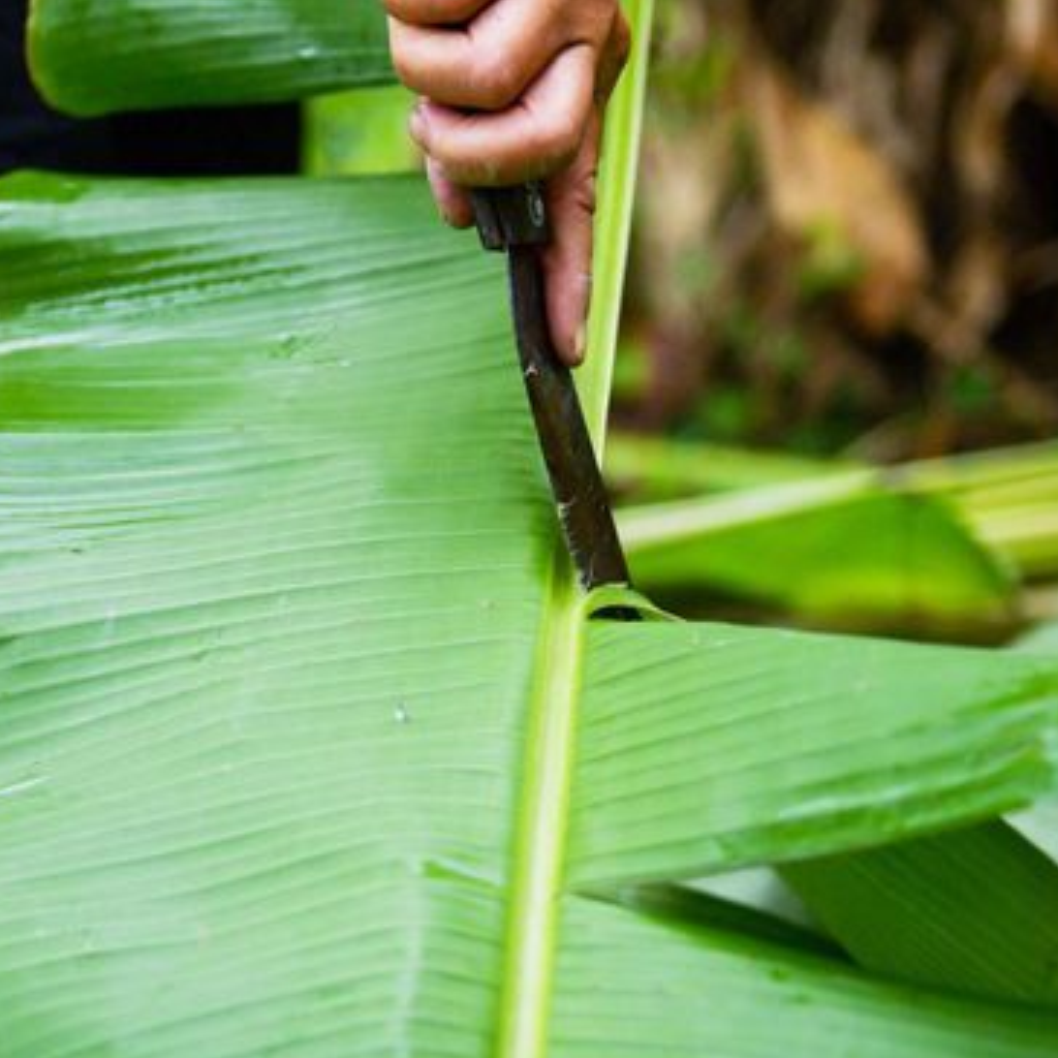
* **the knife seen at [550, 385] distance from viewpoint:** 0.908 m.
